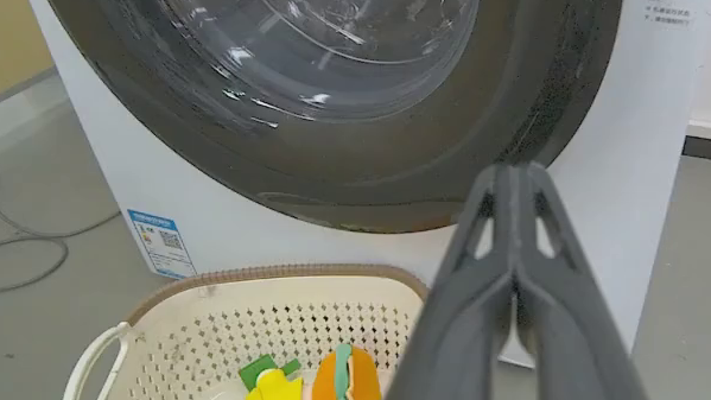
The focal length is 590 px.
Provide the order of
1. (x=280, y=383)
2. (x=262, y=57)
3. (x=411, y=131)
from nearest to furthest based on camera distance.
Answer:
(x=411, y=131) < (x=262, y=57) < (x=280, y=383)

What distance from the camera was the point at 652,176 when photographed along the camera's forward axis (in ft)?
1.384

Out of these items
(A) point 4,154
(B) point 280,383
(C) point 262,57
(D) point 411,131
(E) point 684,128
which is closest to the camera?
(E) point 684,128

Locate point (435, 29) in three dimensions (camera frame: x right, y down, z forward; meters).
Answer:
(0.063, -0.140, 0.469)

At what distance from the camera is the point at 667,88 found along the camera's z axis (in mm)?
371

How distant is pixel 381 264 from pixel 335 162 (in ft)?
0.515

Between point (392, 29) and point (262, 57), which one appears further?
point (262, 57)

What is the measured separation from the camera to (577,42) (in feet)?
1.111

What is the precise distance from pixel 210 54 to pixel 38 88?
890mm

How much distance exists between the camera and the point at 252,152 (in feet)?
1.831

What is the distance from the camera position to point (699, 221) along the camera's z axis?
810mm

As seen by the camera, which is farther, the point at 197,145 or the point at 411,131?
the point at 197,145

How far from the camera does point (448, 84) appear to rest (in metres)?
0.440

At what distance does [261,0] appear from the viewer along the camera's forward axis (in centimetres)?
54.2

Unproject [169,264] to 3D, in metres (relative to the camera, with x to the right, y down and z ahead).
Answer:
(-0.227, 0.078, 0.820)

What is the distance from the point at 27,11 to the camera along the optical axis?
1223 mm

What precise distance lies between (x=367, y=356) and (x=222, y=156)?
0.249 meters

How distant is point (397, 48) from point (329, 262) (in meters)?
0.269

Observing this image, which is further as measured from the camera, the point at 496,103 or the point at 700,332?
the point at 700,332

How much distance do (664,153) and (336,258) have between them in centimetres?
37.1

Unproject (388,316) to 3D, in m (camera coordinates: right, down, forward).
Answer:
(0.037, 0.124, 0.644)

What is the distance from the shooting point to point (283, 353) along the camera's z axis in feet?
2.299

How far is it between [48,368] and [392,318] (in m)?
0.436
